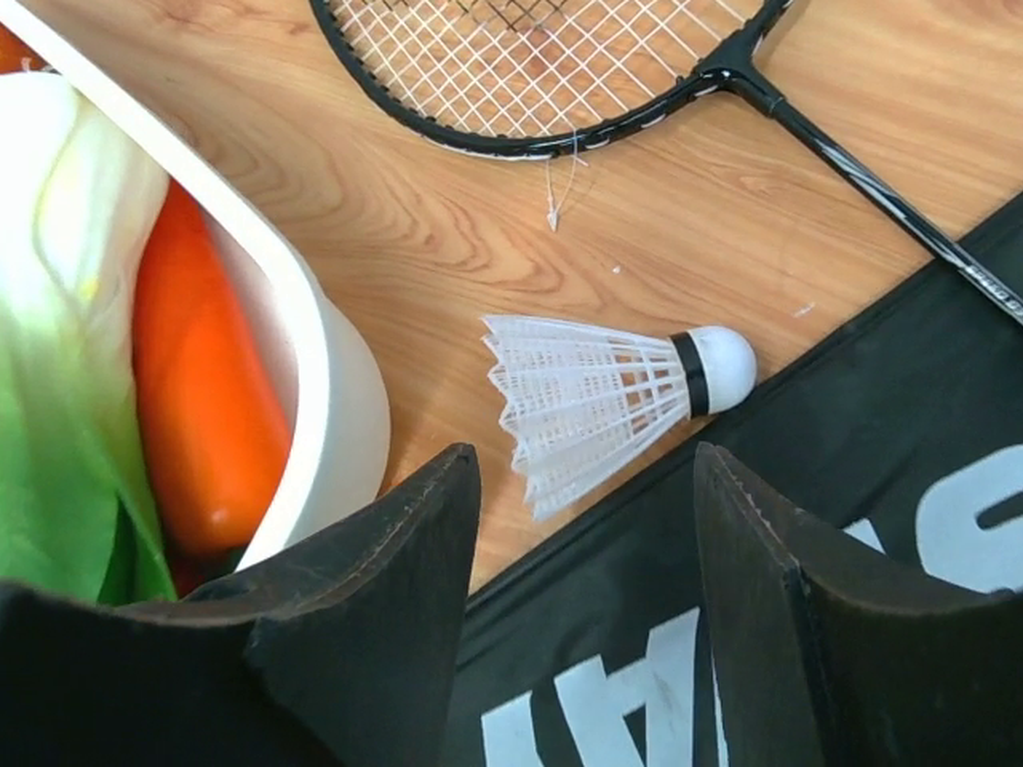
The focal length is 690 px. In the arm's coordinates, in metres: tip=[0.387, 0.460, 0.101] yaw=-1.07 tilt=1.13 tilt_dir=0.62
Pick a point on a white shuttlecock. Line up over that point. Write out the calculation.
White shuttlecock: at (601, 384)
Going straight down, the gripper lands at: (615, 484)
Gap right in the image ~ 0.001 m
Gap up in the image ~ 0.026 m
Image right, in the arm's axes = (cos(yaw), sin(yaw)) = (cos(-1.07), sin(-1.07)) = (0.480, -0.877)
Image up, in the arm's axes = (-sin(yaw), cos(yaw)) = (0.877, 0.480)
Move = gap right * image right + gap up * image up = 0.001 * (0.480, -0.877) + 0.026 * (0.877, 0.480) = (0.023, 0.012) m
Target = tip + move = (0.387, 0.460) + (0.023, 0.012) = (0.410, 0.472) m
Distance to move = sqrt(0.023**2 + 0.012**2) = 0.026 m
Lined up to begin with (within 0.02 m)? 0.026 >= 0.02, so no
